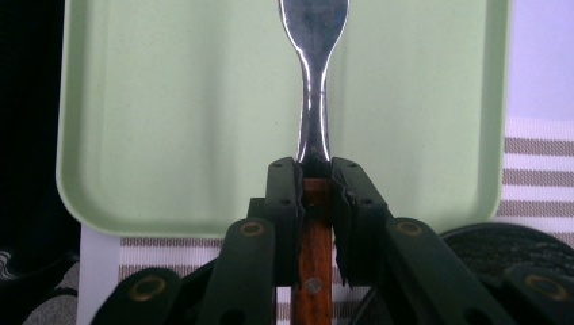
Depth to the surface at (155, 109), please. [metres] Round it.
The depth is 0.17 m.
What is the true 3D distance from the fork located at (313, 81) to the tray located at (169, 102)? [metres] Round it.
It comes to 0.11 m.
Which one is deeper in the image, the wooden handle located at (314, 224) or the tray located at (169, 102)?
The tray, by depth.
